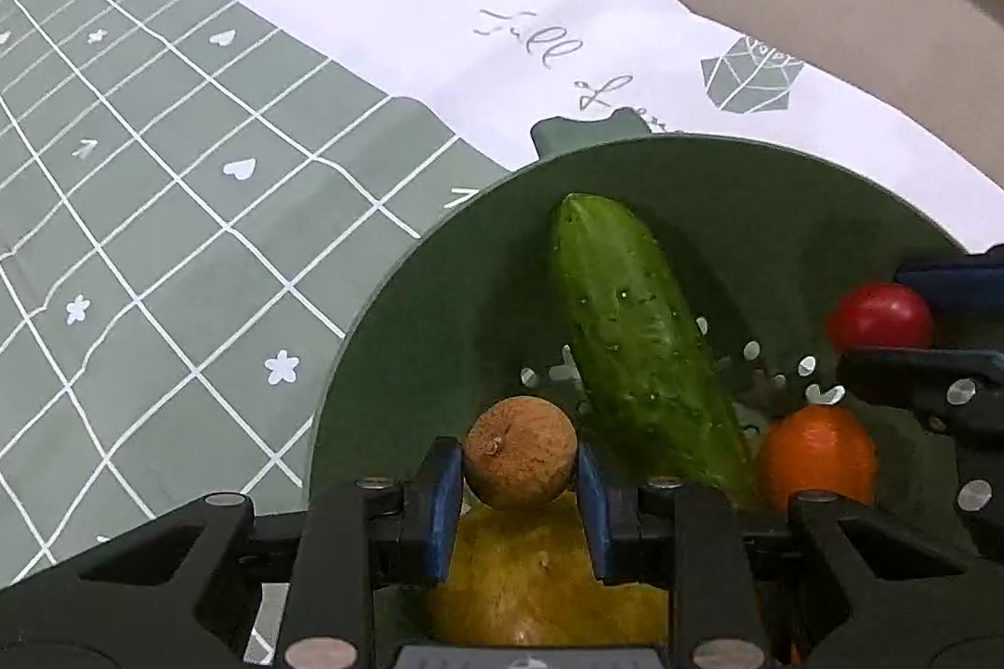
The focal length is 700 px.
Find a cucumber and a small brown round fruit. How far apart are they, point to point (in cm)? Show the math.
Cucumber: pixel (660, 405), depth ≈ 17.6 cm
Small brown round fruit: pixel (521, 442), depth ≈ 14.3 cm
Difference across the image ≈ 3.6 cm
Depth difference = 17.6 − 14.3 = 3.3 cm
Straight-line distance = √(difference across the image² + depth difference²) = √(3.6² + 3.3²) = 4.9 cm
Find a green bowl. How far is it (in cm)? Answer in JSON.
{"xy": [763, 233], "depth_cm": 20.6}
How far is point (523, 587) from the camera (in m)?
0.15
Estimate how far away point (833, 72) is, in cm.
32.0
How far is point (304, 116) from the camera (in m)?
0.31
